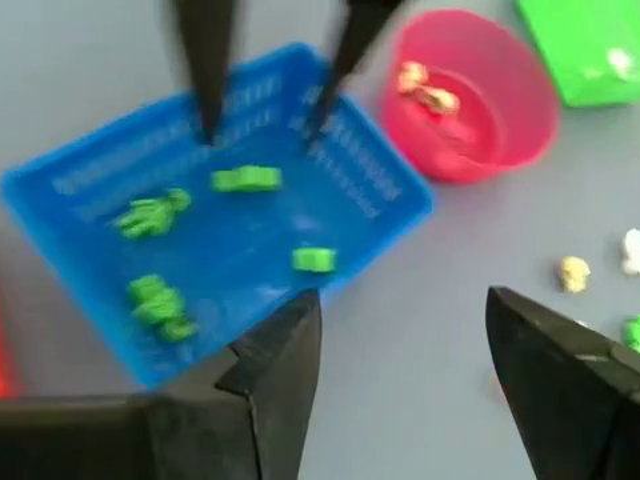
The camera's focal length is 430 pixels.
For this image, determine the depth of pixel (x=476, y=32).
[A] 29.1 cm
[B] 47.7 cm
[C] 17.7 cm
A
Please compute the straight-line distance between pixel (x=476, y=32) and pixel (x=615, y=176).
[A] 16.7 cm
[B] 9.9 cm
A
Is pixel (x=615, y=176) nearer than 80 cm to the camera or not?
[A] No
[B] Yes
B
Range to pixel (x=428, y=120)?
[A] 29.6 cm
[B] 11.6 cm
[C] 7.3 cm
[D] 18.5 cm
A
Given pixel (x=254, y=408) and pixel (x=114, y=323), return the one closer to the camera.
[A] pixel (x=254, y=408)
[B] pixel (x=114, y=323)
A
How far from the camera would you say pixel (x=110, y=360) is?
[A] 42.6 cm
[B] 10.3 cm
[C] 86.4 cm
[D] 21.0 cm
D
